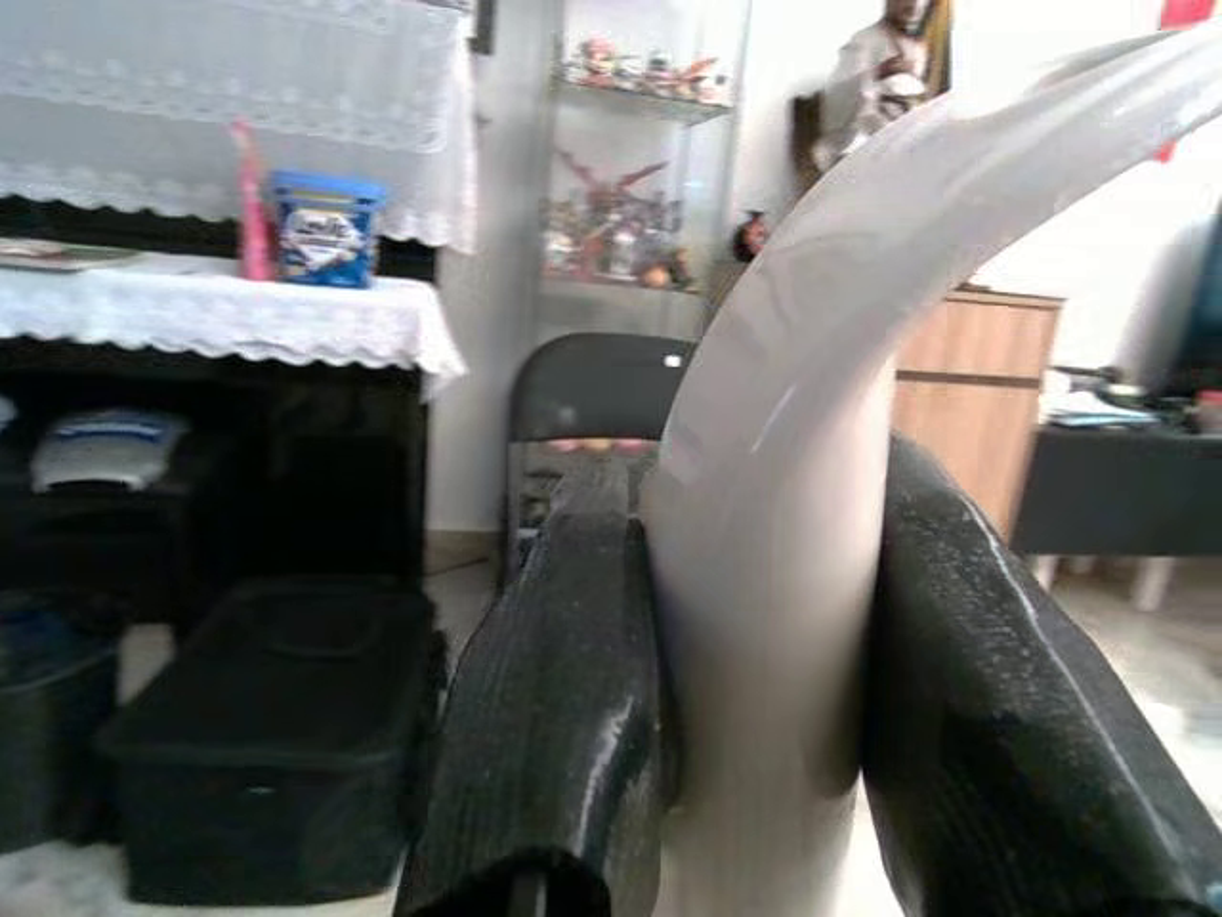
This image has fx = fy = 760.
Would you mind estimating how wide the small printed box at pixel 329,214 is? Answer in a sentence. The estimated width of the small printed box at pixel 329,214 is 14.1 cm.
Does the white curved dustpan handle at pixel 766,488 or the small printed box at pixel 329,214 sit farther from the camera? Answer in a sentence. For the white curved dustpan handle at pixel 766,488 versus the small printed box at pixel 329,214, the deeper object is the small printed box.
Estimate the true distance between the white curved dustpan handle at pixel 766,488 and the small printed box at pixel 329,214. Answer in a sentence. The small printed box at pixel 329,214 lies at a distance from the white curved dustpan handle at pixel 766,488 of about 124.4 cm.
